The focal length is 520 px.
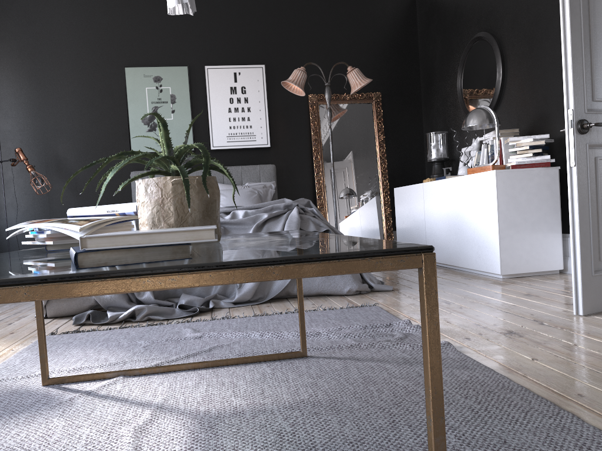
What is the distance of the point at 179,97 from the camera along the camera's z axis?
6524 mm

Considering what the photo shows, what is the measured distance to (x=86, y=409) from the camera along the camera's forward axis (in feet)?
5.93

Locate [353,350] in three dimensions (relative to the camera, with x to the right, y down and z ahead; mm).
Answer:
(234, 515, 2343)

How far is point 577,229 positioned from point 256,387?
1887 millimetres

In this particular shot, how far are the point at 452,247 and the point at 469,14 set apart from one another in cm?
263

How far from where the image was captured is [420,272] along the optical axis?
861mm

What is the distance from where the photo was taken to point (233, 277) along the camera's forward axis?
801 millimetres

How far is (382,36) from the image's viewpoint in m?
6.97

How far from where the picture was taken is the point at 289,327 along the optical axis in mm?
2912

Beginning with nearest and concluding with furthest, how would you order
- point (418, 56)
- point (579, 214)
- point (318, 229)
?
point (579, 214) < point (318, 229) < point (418, 56)

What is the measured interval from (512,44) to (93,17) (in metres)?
4.85

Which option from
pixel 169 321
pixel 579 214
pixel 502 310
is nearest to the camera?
pixel 579 214

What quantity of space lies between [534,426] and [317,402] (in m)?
0.65

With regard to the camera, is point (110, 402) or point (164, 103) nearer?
point (110, 402)

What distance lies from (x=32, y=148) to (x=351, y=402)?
5.96 meters

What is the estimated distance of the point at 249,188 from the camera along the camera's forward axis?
20.3 ft

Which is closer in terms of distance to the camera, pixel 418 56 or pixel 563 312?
pixel 563 312

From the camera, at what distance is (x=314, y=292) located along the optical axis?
3910 millimetres

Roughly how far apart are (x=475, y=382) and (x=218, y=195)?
1.10 metres

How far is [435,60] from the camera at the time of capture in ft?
21.5

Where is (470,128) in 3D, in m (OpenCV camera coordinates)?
(1.52, -0.96, 4.69)

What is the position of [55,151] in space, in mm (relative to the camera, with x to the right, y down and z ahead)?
(-2994, -1027, 6358)

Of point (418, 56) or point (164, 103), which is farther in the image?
point (418, 56)
